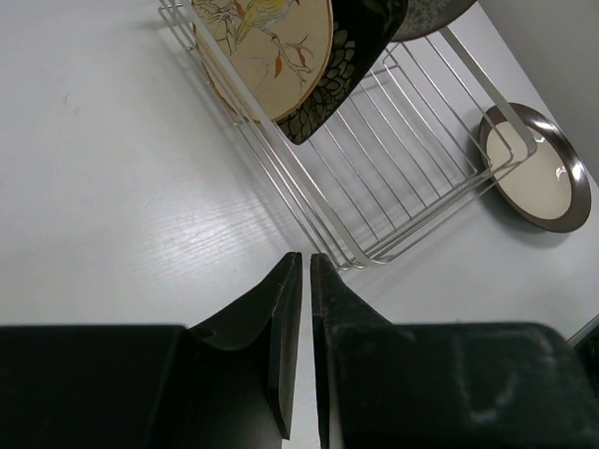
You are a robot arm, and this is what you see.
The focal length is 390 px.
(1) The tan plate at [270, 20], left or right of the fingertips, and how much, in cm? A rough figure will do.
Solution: left: 4 cm
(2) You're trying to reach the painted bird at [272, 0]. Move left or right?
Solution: left
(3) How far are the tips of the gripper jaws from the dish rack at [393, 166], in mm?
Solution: roughly 391 mm
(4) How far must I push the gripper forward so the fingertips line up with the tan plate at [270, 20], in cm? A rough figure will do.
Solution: roughly 30 cm
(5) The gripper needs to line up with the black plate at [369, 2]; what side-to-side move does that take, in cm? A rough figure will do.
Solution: right: 5 cm
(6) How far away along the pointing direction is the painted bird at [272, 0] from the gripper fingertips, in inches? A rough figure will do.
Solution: roughly 12 in
